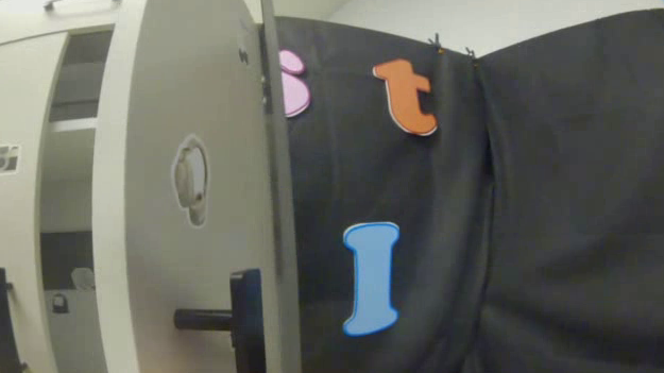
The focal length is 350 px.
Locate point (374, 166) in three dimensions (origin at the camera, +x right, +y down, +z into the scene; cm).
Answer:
(9.3, -5.1, 73.4)

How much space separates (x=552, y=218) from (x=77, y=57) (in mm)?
933

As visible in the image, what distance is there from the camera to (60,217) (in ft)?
1.217

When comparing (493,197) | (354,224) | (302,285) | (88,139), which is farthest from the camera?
(493,197)

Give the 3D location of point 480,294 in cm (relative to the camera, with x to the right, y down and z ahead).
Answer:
(39.9, 29.1, 77.7)

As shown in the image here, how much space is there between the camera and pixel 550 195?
0.689m

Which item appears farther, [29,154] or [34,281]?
[29,154]

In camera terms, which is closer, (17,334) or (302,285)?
(17,334)

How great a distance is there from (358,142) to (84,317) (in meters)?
0.639

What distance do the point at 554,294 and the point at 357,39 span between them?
0.832 meters

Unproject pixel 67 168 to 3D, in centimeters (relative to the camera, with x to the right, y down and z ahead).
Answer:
(-33.2, -4.5, 33.8)

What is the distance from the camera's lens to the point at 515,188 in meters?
0.778

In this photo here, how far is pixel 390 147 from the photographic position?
75.8 cm

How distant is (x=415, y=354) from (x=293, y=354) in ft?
1.861

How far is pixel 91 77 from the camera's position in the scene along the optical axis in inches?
14.04

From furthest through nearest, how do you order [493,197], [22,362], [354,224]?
[493,197], [354,224], [22,362]

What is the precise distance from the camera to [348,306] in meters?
0.653

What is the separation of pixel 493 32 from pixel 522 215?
2.166 ft

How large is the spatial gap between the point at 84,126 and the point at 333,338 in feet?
2.002

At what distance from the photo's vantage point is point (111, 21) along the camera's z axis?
270 millimetres

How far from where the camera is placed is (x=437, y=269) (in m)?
0.741

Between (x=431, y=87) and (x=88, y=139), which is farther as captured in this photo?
(x=431, y=87)

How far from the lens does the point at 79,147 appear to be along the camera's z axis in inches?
11.06
